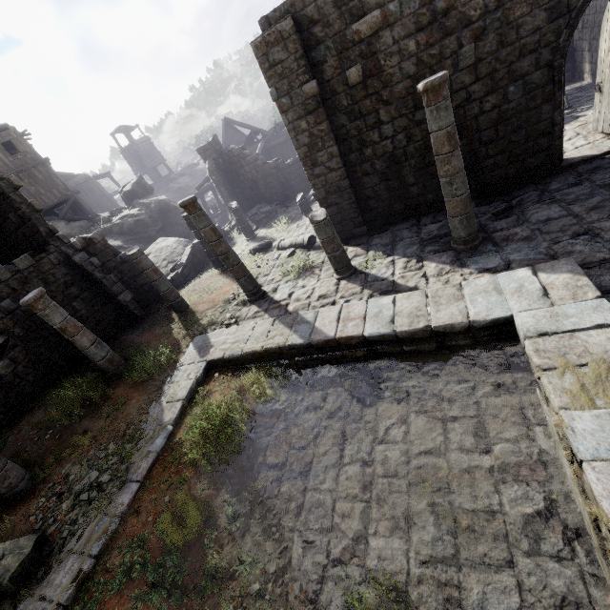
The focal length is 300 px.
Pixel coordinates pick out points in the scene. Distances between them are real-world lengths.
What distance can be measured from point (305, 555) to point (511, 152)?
11.0 metres

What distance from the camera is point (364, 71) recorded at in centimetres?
848

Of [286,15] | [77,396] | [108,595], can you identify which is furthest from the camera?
[77,396]

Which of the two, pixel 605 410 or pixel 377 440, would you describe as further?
pixel 377 440

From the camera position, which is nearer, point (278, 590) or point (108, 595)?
point (278, 590)

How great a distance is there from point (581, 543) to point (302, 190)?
68.1 ft

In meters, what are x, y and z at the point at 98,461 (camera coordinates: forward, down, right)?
(7.28, 3.74, -4.93)

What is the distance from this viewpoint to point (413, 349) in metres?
6.48

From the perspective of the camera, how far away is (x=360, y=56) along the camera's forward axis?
8312 mm

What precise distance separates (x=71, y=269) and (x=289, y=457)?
36.2 feet

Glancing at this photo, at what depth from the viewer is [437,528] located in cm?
399

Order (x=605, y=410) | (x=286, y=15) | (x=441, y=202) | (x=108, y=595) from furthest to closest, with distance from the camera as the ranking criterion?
(x=441, y=202) > (x=286, y=15) > (x=108, y=595) > (x=605, y=410)

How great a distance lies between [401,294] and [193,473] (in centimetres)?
593

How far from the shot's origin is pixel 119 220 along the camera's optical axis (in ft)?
76.1

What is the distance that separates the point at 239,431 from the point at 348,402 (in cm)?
259

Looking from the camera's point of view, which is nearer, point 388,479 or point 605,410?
point 605,410

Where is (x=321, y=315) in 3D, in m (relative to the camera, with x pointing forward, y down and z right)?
(7.82, 0.28, 0.43)

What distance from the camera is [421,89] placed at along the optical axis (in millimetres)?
6109

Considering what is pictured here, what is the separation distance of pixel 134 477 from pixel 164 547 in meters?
1.86

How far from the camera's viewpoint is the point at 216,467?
248 inches

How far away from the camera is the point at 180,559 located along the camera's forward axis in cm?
501

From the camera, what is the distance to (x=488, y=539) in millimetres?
3688

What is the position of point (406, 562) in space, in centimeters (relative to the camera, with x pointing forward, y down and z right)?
(386, 326, 129)
